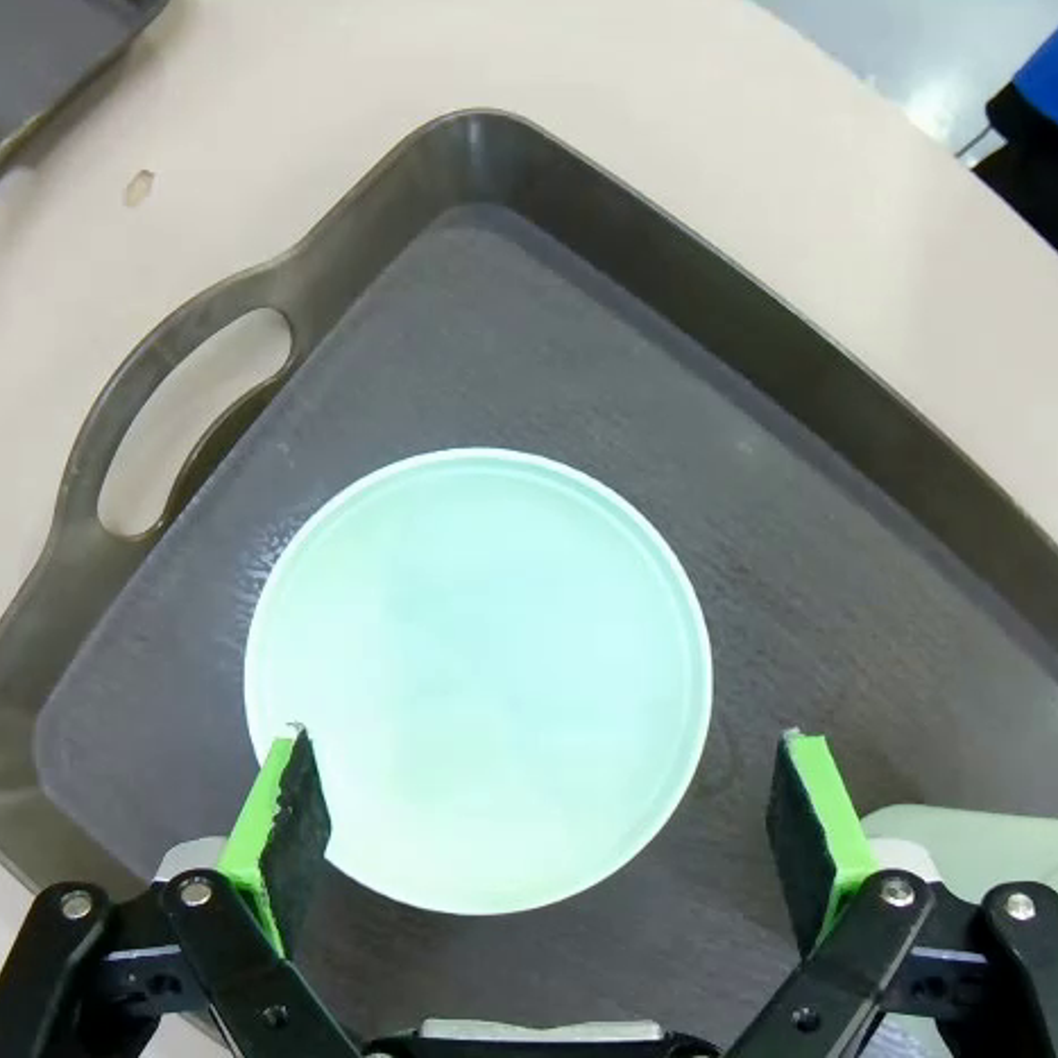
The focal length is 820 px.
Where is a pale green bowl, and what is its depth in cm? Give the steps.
Location: (476, 628)
Edges: (348, 487), (616, 869)
Apparent size = √((616 − 348)² + (869 − 487)²) = 467 px
True size ≈ 11.3 cm
Depth = focal length × true size / apparent size = 820 × 11.3 / 467 = 19.8 cm
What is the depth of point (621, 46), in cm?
29.6
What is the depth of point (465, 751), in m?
0.20
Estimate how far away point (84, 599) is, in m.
0.23
